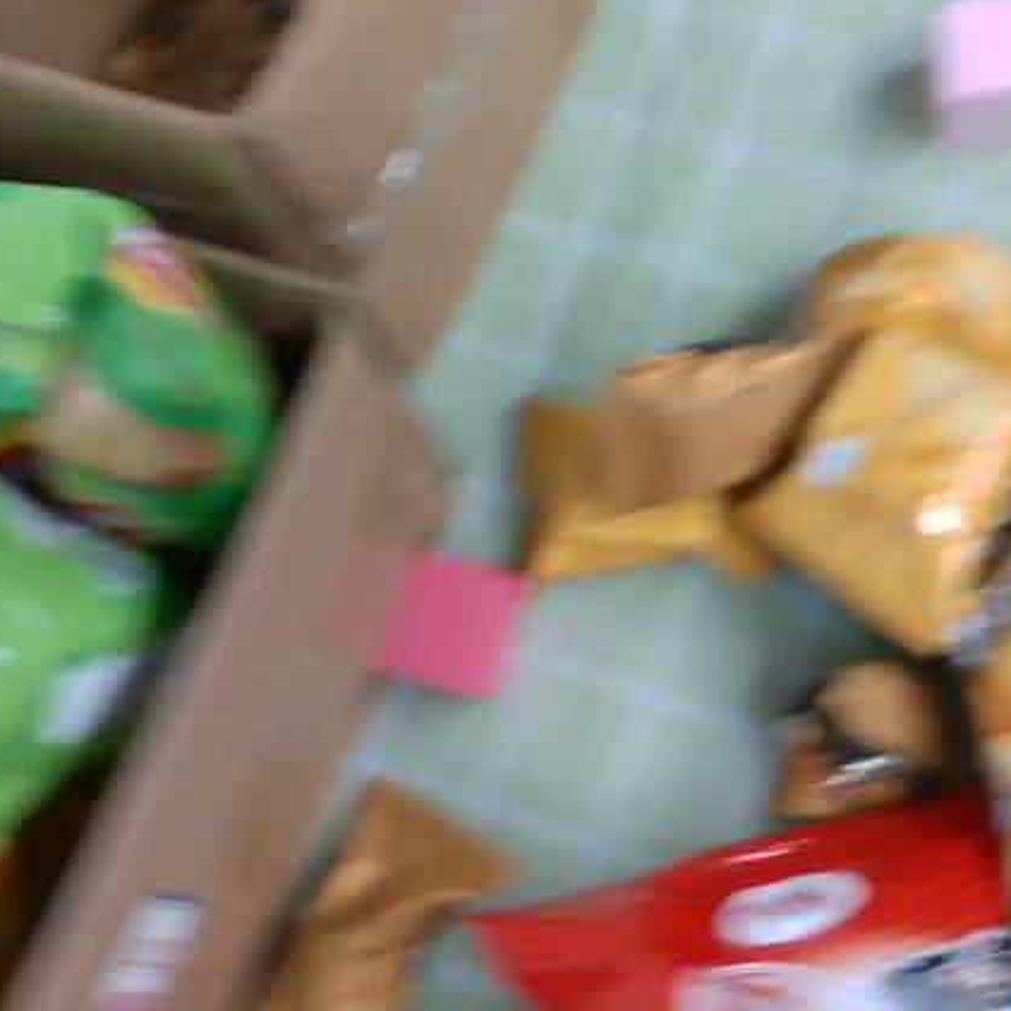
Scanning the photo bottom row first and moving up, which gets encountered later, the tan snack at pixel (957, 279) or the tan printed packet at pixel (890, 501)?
The tan snack

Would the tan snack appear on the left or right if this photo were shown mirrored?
Left

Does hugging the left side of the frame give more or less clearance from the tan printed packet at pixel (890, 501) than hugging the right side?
More

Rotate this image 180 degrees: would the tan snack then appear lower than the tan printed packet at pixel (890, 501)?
Yes

